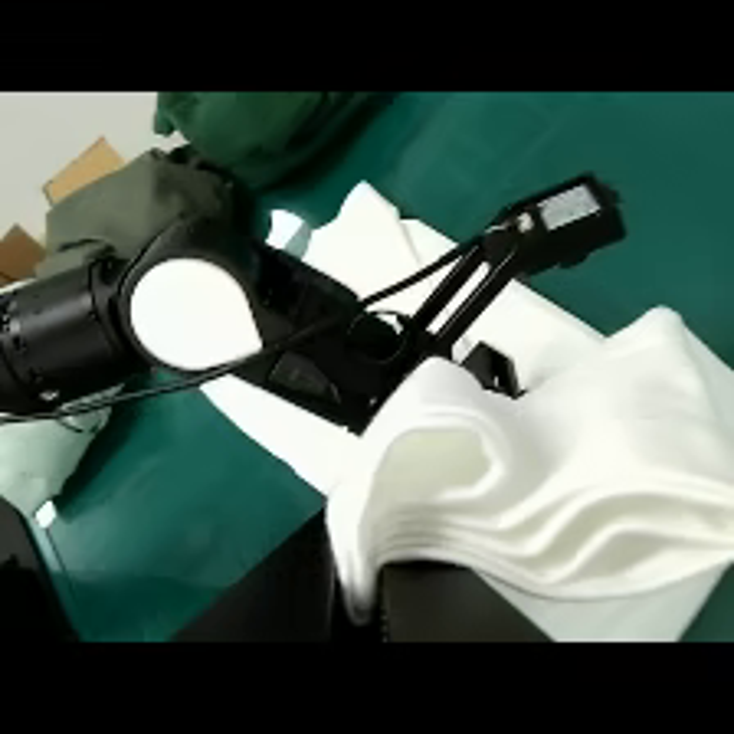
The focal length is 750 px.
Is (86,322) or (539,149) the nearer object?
(86,322)

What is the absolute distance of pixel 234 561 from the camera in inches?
21.63

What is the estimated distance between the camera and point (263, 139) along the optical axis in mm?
606

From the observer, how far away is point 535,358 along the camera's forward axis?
0.459 m

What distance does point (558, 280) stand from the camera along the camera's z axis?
474mm

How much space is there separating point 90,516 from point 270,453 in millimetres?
200

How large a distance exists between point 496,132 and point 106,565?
1.494ft

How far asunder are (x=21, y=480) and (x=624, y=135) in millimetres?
534

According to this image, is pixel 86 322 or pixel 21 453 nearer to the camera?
pixel 86 322

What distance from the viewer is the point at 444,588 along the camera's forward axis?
0.390ft

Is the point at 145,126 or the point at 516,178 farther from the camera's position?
the point at 145,126

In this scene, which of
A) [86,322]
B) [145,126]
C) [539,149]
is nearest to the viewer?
[86,322]

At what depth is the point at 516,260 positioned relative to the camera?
0.337 metres

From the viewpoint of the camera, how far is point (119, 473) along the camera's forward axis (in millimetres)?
648

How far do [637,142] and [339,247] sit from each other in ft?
0.709

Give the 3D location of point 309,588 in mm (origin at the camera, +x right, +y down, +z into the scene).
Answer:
(-1, 28, 118)

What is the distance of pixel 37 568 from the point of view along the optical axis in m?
0.664

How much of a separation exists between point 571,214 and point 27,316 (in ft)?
0.842

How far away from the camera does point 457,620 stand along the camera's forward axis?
0.109 m

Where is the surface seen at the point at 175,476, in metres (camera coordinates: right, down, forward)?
(-0.116, 0.056, 0.608)

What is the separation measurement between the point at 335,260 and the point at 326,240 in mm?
23

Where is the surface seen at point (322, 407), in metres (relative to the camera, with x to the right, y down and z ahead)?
(0.002, 0.000, 0.355)

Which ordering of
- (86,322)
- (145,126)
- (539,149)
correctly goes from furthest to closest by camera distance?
(145,126)
(539,149)
(86,322)
